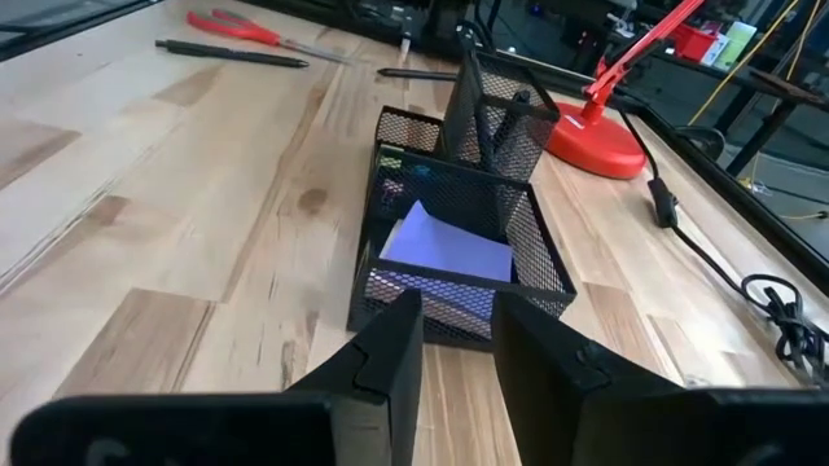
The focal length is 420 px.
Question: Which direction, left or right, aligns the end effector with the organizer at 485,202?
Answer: right

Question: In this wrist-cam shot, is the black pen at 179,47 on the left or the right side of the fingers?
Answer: left

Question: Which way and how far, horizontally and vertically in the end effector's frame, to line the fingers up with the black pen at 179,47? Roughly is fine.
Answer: 25 centimeters to the left, then 8 centimeters up

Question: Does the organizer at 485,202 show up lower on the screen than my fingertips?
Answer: no

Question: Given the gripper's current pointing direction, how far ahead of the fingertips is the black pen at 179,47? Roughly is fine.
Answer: approx. 35 centimeters

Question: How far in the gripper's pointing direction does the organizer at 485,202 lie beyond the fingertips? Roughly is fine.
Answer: approx. 18 centimeters

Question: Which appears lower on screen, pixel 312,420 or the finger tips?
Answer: pixel 312,420

